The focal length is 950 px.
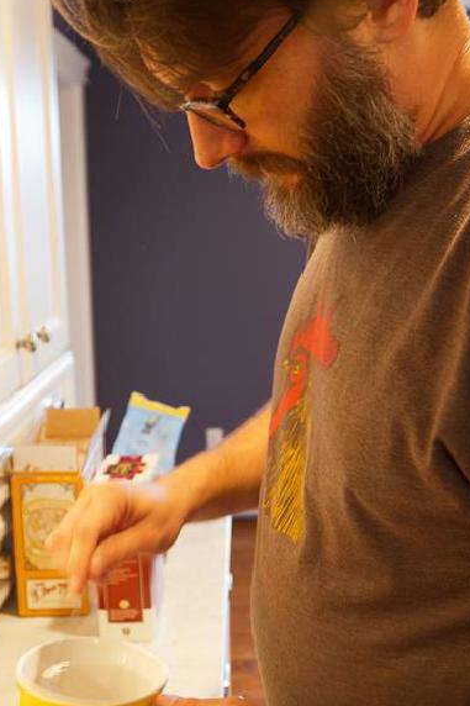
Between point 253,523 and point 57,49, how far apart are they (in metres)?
2.17

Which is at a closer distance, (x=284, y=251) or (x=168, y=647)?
(x=168, y=647)

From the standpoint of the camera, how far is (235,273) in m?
4.25

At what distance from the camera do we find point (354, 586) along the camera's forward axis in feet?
2.39

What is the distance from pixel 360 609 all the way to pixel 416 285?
0.26m

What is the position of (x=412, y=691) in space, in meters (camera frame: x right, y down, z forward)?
(0.14, 0.26, 0.72)

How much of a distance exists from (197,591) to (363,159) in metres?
1.01

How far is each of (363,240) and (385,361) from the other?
0.43ft

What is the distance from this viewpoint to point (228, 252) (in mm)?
4229

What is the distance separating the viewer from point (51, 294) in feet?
6.03

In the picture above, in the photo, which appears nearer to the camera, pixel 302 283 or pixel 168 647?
pixel 302 283

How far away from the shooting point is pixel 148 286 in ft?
13.9

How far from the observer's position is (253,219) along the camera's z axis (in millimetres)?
4215

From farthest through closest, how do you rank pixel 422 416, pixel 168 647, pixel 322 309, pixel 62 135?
pixel 62 135 > pixel 168 647 > pixel 322 309 > pixel 422 416

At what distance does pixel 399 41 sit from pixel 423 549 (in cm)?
38

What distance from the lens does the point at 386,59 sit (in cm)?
70

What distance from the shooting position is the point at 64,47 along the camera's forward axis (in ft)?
11.4

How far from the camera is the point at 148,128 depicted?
4066mm

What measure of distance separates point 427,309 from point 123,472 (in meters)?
0.87

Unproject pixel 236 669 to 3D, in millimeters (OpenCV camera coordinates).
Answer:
(4, 993, 2952)

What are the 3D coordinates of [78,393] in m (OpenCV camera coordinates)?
(-0.68, 0.17, 4.14)

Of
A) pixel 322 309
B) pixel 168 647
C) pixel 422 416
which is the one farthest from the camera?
pixel 168 647

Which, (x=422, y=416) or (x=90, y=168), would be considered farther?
(x=90, y=168)
